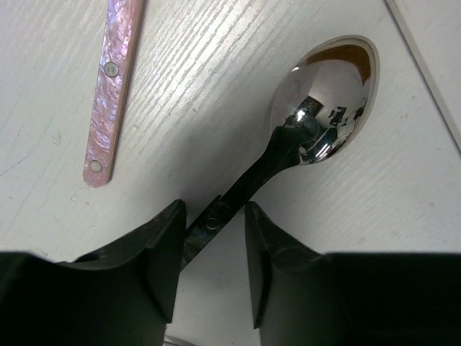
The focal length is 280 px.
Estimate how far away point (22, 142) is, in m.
0.140
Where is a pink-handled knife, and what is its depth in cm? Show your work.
Location: (124, 12)
Opposite edges: (95, 90), (125, 94)
Apparent span = √((125 - 95)² + (94 - 90)²) = 30 px
Real span ≈ 1.3 cm
Depth = focal length × real span / apparent span = 280 × 1.3 / 30 = 12.1 cm
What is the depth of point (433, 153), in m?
0.140
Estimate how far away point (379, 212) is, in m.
0.150
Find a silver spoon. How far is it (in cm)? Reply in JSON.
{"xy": [324, 100], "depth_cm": 11.7}
